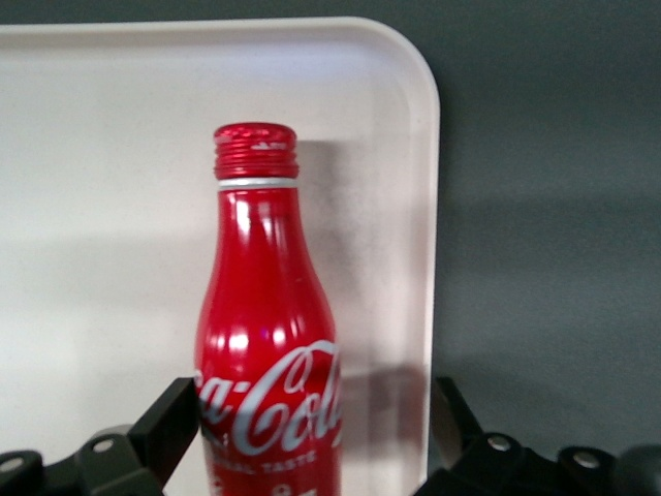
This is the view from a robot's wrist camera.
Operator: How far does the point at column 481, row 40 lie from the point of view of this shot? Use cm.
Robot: 15.8 cm
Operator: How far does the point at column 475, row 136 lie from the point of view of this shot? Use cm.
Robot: 16.3 cm
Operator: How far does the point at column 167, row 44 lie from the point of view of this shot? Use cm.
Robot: 16.1 cm
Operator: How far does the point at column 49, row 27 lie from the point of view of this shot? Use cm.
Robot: 15.6 cm
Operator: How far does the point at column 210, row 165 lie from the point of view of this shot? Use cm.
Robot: 16.8 cm
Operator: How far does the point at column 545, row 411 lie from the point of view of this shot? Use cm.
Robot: 17.5 cm
